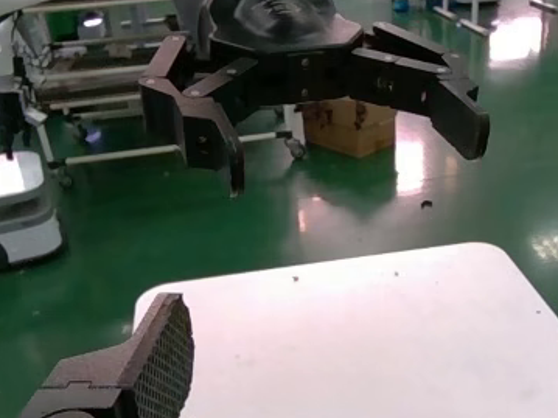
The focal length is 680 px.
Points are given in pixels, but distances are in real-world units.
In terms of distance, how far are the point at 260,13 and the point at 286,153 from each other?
8.781ft

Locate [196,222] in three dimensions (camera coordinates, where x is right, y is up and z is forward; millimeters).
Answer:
(-292, -55, 2532)

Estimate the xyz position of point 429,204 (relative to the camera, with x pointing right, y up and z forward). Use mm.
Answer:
(564, 18, 2497)

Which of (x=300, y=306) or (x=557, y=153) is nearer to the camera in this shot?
(x=300, y=306)

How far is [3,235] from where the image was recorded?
7.440 feet

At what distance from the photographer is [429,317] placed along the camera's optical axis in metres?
0.922

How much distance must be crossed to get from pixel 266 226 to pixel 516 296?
5.102ft

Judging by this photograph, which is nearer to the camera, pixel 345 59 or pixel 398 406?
pixel 345 59

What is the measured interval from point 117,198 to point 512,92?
79.57 inches

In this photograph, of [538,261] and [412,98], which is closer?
[412,98]

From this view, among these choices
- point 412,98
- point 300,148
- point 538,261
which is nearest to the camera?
point 412,98

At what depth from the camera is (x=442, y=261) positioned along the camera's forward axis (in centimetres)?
104.6

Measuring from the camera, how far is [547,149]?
276.5 centimetres

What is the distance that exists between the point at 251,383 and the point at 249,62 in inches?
22.04

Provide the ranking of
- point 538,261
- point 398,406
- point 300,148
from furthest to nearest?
point 300,148 > point 538,261 > point 398,406

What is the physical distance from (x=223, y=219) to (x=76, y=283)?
0.572m

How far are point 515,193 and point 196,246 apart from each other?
1188mm

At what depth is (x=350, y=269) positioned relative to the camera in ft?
3.429

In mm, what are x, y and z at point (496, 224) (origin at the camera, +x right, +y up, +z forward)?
(760, -52, 2304)

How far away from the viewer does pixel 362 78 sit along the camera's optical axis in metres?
0.367

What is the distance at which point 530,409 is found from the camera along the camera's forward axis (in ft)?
2.470

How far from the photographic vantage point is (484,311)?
3.033 feet

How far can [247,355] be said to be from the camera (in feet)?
2.931
